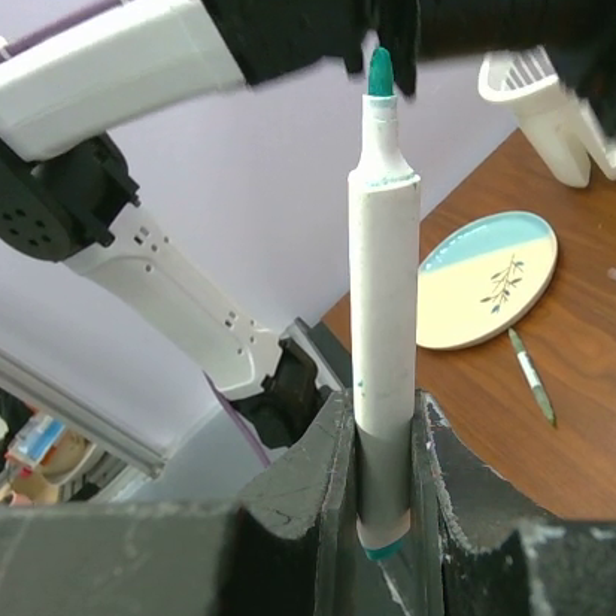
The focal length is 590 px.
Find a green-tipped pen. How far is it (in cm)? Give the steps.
Location: (382, 264)
Opposite edges: (351, 302), (416, 302)
Apparent span = 416 - 351 = 65 px
Physical span ≈ 1.2 cm
Depth = focal length * physical span / apparent span = 590 * 1.2 / 65 = 10.9 cm
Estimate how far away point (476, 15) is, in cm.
27.5
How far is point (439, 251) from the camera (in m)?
0.77
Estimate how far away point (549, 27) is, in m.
0.29
